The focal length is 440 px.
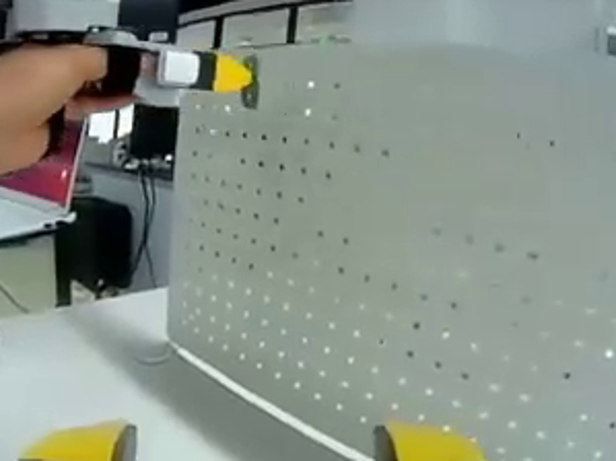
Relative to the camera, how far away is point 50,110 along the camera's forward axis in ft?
0.671

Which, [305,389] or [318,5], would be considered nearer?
[305,389]

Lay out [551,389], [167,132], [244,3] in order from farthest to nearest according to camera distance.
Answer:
[244,3] → [167,132] → [551,389]

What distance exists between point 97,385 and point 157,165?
2.557 meters

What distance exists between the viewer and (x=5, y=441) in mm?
292

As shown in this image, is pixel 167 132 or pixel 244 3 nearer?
pixel 167 132

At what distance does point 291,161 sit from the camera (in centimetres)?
39.2

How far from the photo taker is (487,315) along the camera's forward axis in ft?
0.979

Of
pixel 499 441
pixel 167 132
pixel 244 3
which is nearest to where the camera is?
pixel 499 441

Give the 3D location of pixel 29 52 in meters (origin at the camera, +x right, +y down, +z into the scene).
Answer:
(-0.152, -0.101, 0.192)

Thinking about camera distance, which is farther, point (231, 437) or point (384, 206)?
point (231, 437)

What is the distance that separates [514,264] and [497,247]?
0.017 m

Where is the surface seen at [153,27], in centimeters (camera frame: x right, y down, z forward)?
(-22.9, -31.4, 58.6)

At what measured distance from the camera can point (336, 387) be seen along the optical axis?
38.4 cm

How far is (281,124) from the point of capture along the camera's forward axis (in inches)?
15.59

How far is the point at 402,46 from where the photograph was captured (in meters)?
0.316

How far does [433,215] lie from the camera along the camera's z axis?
318mm

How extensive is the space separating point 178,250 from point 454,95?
36.0 centimetres

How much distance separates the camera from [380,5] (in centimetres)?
277.7

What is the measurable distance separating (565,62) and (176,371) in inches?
19.75

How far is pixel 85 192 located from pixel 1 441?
3.054 metres

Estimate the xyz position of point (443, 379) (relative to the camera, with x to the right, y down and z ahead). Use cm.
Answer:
(11.0, 11.7, 32.1)

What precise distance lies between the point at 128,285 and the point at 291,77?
8.269ft
